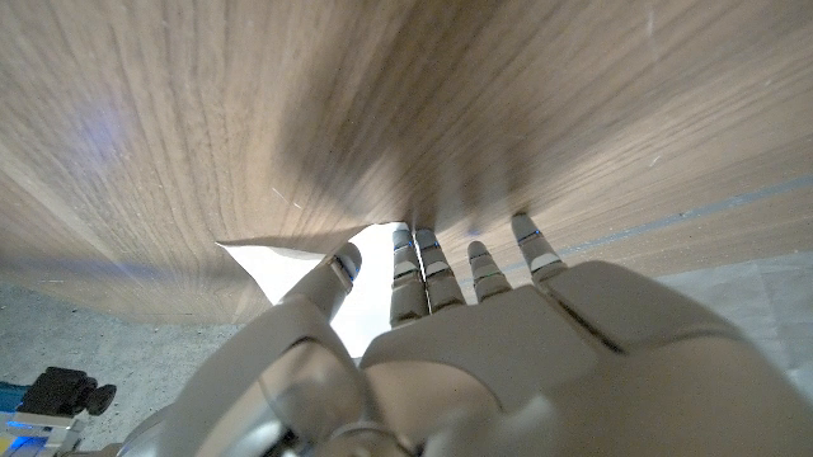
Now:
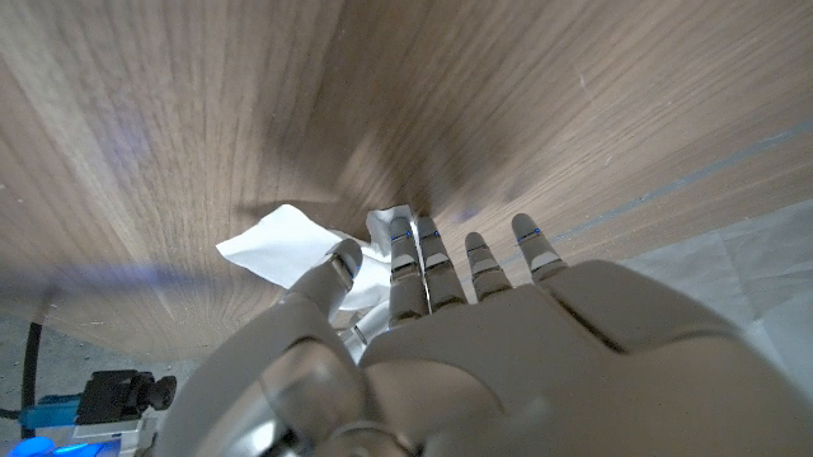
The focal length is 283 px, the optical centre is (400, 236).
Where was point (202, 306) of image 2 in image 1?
[169, 277]
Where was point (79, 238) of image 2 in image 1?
out of view
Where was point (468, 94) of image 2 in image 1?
[469, 26]
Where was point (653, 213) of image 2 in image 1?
[690, 234]
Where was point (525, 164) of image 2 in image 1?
[544, 153]
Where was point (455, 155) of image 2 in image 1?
[450, 128]
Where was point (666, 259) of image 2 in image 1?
[690, 286]
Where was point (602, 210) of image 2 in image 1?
[631, 223]
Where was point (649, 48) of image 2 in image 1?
out of view
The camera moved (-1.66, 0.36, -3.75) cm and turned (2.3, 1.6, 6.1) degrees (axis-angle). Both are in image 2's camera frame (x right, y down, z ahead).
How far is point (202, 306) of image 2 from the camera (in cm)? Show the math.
Same point in image 1: (169, 277)
Lens distortion: small
Corrected for the turn = (169, 277) rotated by (-2.3, -1.6, -6.1) degrees = (160, 315)
Shift in x = 160 - 202 = -42 px
Pixels from centre = 160 - 400 = -240 px
Depth = (focal length * move right - pixels from centre * move ahead) / shift = (283 * (-1.66) - (-240) * (-3.75)) / (-42) = (-469.78 - 900) / (-42) = -1369.78 / (-42) = 32.6 cm
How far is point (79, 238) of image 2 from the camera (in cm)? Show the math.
Same point in image 1: out of view, so can't triangulate
Estimated depth ~ 15.9 cm
